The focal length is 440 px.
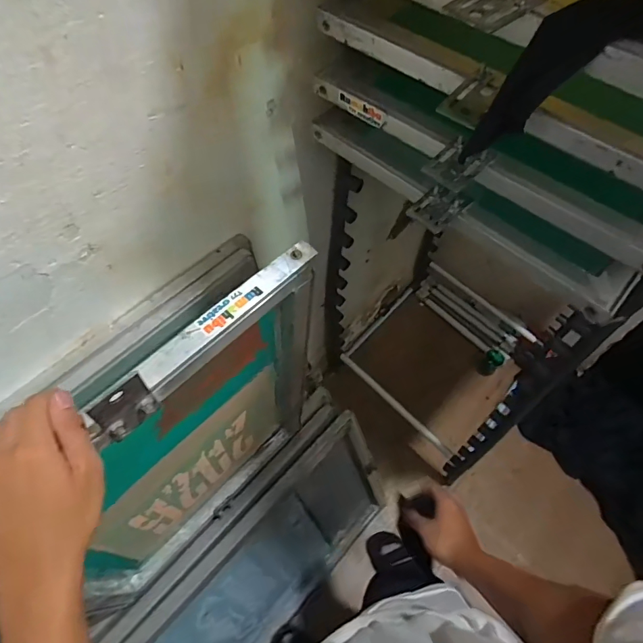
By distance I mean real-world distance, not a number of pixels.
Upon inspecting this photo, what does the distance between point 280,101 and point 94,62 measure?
0.903ft

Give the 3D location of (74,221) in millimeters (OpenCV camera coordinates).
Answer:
(-281, -116, 498)

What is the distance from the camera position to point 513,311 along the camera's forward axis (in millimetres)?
1495

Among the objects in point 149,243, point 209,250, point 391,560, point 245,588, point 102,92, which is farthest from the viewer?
point 391,560

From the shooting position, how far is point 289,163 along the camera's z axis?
72.8 centimetres

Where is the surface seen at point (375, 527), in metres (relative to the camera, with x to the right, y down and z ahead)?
(0.163, 0.605, 1.344)

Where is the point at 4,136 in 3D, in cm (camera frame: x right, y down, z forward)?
(-28.5, -16.8, 38.9)

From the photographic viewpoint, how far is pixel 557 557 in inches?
58.51

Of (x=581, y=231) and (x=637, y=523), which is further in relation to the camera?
(x=637, y=523)

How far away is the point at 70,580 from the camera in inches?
12.18

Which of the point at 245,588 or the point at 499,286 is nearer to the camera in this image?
the point at 245,588

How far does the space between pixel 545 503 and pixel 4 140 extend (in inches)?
66.97

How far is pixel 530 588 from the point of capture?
20.26 inches

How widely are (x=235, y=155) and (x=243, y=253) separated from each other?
0.159 meters

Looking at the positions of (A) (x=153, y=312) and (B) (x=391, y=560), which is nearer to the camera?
(A) (x=153, y=312)

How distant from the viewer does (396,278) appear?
1.555 meters

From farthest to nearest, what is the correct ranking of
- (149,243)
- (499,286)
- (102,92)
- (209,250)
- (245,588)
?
(499,286) > (245,588) > (209,250) > (149,243) > (102,92)

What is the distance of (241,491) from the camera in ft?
3.163

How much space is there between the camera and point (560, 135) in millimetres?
403

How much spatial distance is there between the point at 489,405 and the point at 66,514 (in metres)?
1.521

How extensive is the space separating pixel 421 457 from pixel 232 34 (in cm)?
129.5

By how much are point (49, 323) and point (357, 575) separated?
1.160 meters

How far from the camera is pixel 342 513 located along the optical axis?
54.69 inches
